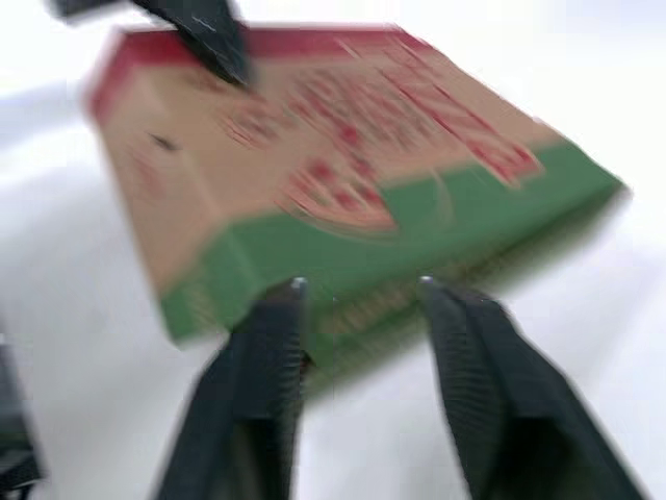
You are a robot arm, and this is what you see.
Input: Between the surface at (307, 63) and the surface at (195, 286), what's closest to the camera?
Output: surface at (195, 286)
Input: I want to know how far the surface at (462, 450) is from the camera. Measure in mm. Leave out the unit.
Output: 76
Input: Looking at this photo, what's the depth of the surface at (347, 54) (mm)? Leave out the unit.
Output: 257
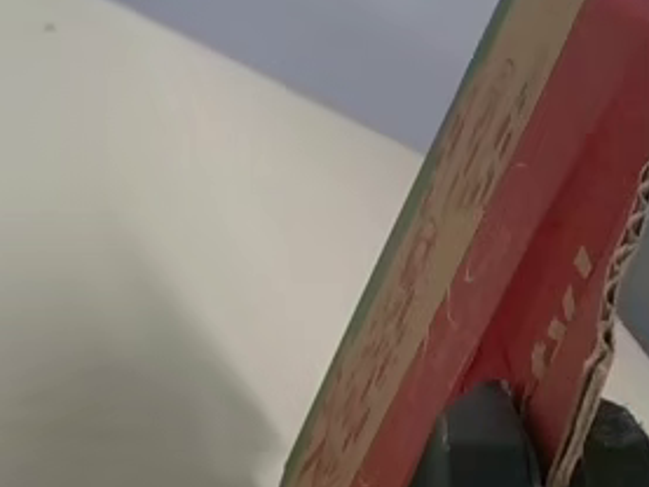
Input: Between the surface at (542, 148) and the surface at (455, 424), what's closest to the camera?
Output: surface at (455, 424)
Input: I want to know how far the surface at (486, 239) is from the camera. Measure in mm. Leave out the unit.
Output: 117
Input: Looking at this photo, what's the depth of the surface at (434, 326) (mm)? Leave out the unit.
Output: 125
